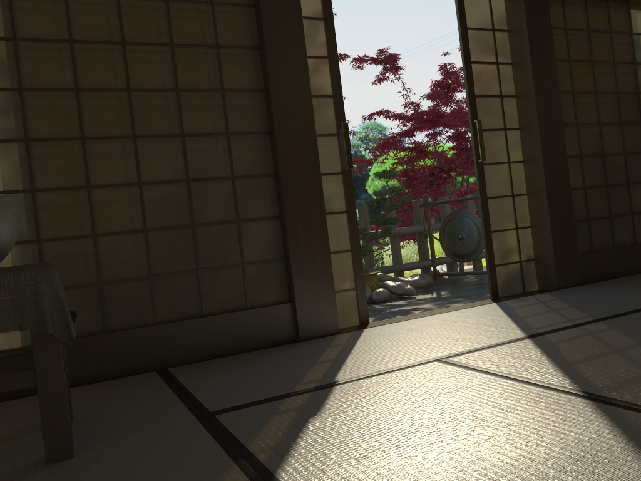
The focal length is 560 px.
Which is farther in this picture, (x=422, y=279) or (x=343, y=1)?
(x=343, y=1)

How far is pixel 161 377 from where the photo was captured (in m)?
2.65

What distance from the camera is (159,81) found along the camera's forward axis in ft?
9.90

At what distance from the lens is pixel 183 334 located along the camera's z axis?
9.70 feet

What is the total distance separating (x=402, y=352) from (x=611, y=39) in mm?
3554

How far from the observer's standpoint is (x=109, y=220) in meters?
2.88

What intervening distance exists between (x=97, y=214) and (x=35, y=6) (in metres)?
1.08

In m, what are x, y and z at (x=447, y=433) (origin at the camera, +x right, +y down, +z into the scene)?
(0.34, 0.52, 1.51)

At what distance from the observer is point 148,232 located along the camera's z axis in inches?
116

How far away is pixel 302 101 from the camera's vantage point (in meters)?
3.26

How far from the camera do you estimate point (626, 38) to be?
4.62 metres

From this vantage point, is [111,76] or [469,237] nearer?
[111,76]

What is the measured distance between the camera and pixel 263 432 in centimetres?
169

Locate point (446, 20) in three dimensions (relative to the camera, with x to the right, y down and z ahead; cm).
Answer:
(242, -425, 1071)

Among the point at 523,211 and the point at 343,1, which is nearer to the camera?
the point at 523,211

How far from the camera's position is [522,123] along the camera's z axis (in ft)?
13.7

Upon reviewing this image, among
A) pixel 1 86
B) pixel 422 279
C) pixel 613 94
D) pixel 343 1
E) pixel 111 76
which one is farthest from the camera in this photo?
pixel 343 1

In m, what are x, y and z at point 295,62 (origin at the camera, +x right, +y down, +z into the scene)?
(-0.15, -1.05, 3.26)

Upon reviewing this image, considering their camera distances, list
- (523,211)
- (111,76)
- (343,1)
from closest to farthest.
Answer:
1. (111,76)
2. (523,211)
3. (343,1)

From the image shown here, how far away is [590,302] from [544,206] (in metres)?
0.99

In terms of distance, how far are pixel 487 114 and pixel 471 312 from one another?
5.12ft

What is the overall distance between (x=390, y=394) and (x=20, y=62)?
2.38 metres

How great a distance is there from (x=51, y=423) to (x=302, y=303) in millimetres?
1715
